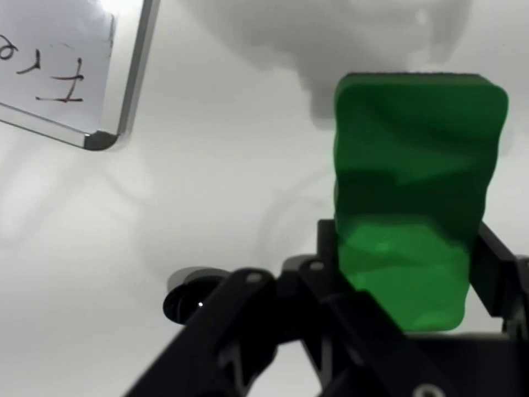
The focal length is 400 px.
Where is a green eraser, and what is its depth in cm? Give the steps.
Position in the image: (419, 149)
Opposite edges: (335, 200), (485, 204)
Size in pixels = √((485 - 335)² + (204 - 200)²) = 150 px
True size ≈ 5.4 cm
Depth = focal length · true size / size in pixels = 400 · 5.4 / 150 = 14.4 cm
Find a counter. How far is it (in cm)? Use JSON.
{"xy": [217, 193], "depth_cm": 31.8}
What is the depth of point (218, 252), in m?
0.348
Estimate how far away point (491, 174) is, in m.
0.141
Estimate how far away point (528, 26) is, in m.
0.258
